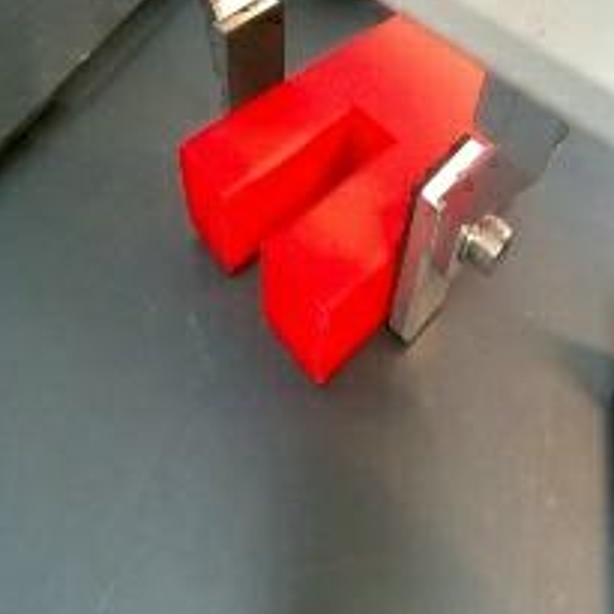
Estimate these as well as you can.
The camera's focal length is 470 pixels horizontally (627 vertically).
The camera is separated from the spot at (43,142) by 174 millimetres.
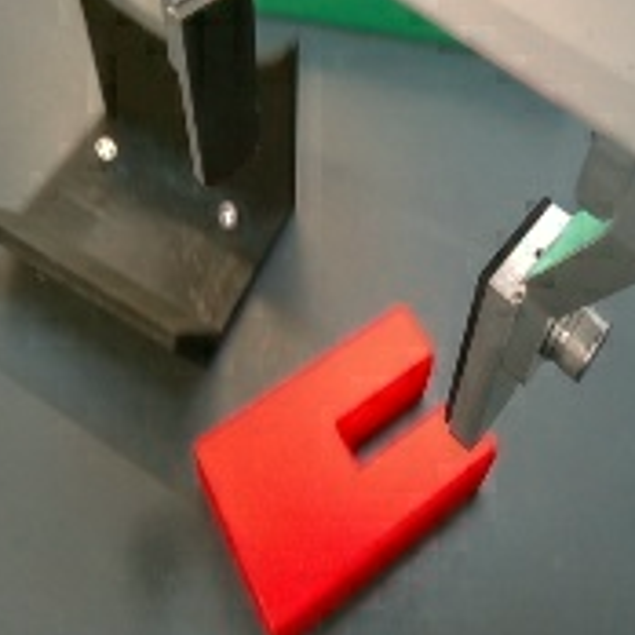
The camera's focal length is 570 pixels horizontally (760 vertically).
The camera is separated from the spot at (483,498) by 235 millimetres.
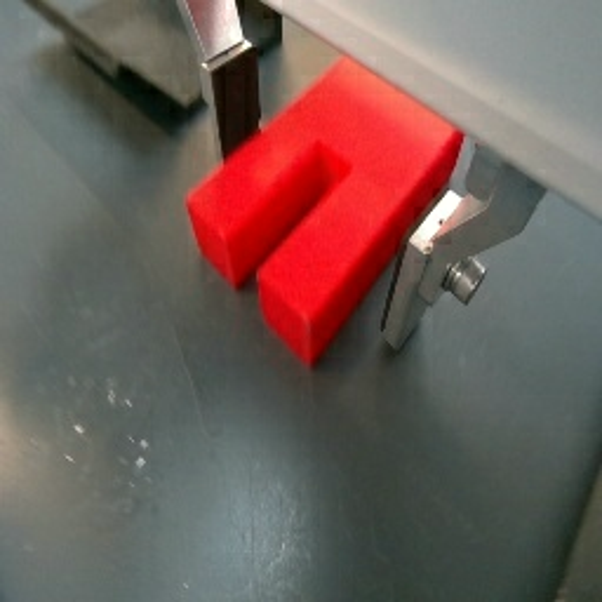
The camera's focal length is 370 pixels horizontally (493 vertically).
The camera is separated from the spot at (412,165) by 139 millimetres.
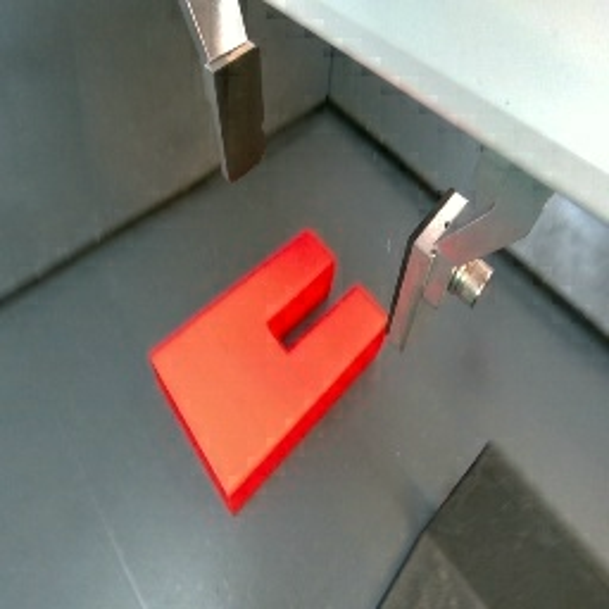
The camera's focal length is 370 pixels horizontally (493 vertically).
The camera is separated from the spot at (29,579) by 147 millimetres.
